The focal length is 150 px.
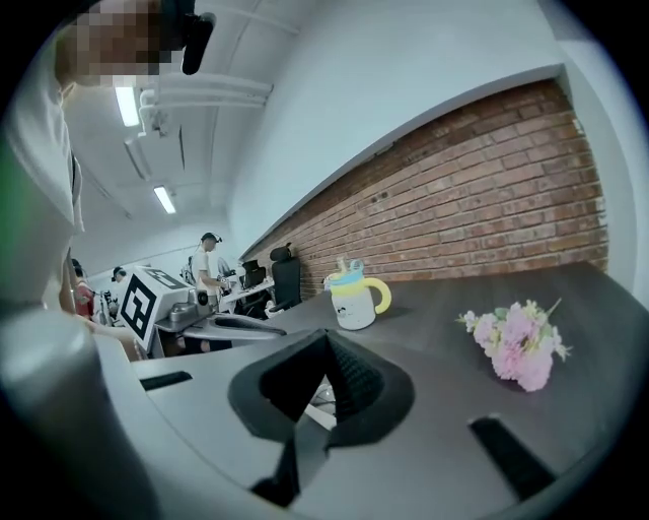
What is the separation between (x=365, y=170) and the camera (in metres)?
0.818

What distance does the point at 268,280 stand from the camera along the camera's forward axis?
2228 millimetres

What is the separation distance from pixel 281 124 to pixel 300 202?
0.768 metres

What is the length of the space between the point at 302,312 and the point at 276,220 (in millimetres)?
1163

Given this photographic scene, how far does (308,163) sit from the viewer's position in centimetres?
97.4

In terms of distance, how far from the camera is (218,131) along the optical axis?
159.5 cm

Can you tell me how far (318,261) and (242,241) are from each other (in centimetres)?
245.4

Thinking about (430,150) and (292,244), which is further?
(292,244)

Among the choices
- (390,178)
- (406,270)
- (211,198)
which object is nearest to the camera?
(390,178)

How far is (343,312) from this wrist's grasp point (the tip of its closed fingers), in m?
0.332

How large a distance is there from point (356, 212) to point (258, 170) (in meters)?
1.467

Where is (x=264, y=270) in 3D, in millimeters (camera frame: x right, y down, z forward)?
(-1063, 227, 2526)

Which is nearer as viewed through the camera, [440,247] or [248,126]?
[440,247]

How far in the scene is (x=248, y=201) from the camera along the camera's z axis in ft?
7.032

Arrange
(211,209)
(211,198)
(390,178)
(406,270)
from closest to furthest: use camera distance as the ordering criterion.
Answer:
(390,178) → (406,270) → (211,198) → (211,209)

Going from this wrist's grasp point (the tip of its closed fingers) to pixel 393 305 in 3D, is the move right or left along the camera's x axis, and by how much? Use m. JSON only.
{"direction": "right", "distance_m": 0.239}

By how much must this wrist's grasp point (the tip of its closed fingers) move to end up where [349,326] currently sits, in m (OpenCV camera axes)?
(0.074, 0.146, 0.312)

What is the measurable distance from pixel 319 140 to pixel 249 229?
2.022 metres

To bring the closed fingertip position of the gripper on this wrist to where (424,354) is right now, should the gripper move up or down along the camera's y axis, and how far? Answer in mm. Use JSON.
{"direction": "down", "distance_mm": 137}

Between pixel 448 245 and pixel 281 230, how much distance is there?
166.2 centimetres

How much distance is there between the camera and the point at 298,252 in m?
1.623

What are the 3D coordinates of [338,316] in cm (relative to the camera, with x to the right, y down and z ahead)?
(3.6, 17.6, 44.1)

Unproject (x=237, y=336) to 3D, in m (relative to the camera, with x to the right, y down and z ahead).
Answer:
(-0.084, 0.076, 0.126)

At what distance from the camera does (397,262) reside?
0.826 m

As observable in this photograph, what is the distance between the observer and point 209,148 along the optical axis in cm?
191.8

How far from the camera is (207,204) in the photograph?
3.745 metres

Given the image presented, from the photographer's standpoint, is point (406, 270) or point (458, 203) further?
point (406, 270)
